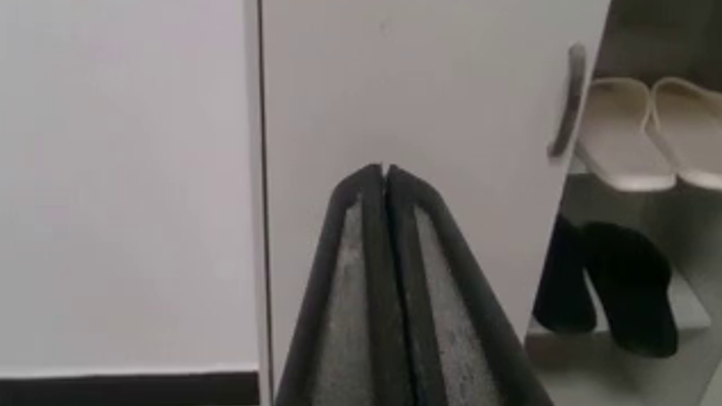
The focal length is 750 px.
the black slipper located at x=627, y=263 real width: 0.067 metres
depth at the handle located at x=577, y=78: 0.483 metres
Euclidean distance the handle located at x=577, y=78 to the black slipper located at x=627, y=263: 0.361 metres
